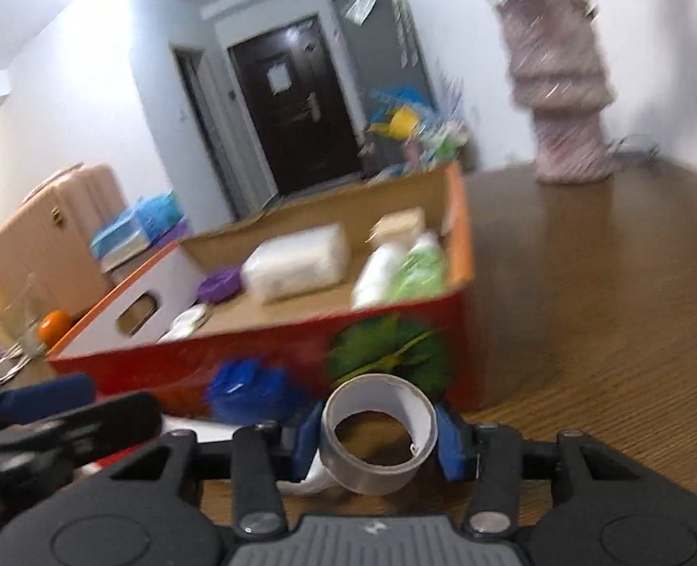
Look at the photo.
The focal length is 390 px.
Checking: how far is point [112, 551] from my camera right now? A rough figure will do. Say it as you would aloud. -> forty millimetres
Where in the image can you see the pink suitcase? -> [55, 235]
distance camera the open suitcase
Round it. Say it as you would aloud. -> no open suitcase visible
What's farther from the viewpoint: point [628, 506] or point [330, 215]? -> point [330, 215]
